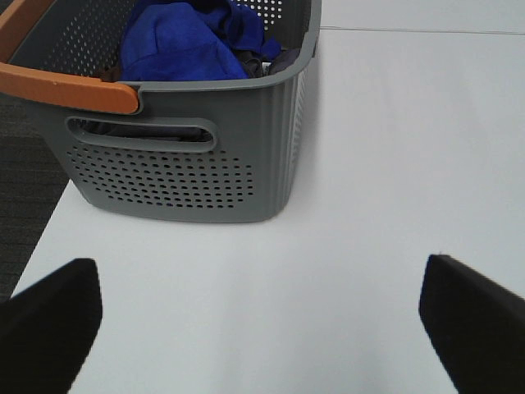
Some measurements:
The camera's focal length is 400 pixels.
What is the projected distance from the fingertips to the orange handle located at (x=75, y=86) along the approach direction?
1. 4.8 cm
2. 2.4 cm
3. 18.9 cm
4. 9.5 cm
3.
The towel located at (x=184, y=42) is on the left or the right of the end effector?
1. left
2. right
1.
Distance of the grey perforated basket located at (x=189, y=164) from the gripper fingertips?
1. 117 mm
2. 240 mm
2.
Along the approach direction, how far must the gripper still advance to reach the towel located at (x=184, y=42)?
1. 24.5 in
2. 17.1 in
2.
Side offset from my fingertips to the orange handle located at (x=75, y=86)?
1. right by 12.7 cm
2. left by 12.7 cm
2.
